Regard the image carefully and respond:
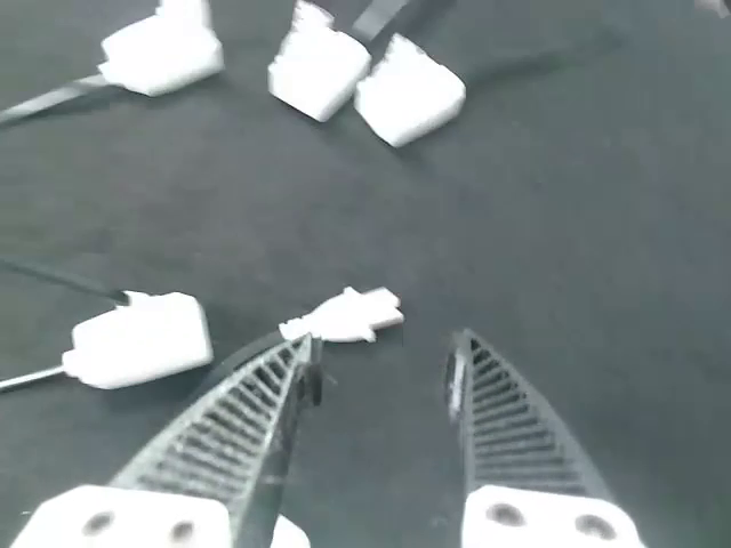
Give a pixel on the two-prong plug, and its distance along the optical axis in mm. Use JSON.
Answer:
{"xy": [342, 314], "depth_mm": 241}

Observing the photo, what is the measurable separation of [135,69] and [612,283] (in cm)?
27.0

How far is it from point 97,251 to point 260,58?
13.7 centimetres

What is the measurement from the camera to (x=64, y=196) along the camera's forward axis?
0.840 feet

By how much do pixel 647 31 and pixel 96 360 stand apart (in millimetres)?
355

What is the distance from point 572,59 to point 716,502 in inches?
9.49

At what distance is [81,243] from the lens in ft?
0.815

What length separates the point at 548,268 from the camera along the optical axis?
0.259 metres

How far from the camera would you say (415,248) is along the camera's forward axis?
25.8 centimetres

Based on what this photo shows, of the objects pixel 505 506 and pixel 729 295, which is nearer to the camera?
pixel 505 506

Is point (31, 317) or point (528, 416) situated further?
point (31, 317)

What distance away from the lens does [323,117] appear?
28.1 cm

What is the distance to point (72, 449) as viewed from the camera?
0.218 metres

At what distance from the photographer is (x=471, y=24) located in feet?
1.019

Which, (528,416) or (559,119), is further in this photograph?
(559,119)

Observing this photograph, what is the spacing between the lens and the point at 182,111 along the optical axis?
0.277 m

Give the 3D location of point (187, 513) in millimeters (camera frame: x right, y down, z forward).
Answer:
(-24, 35, 73)

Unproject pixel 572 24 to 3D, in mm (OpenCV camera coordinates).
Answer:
(130, -146, 316)
